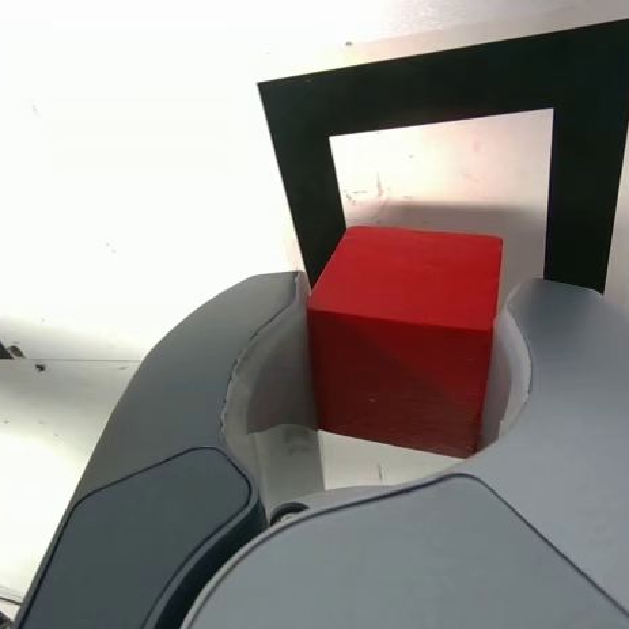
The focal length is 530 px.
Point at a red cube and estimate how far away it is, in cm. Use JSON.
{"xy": [402, 304], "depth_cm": 11.1}
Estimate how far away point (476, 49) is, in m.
0.134
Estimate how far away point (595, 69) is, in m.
0.131
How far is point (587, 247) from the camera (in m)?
0.160
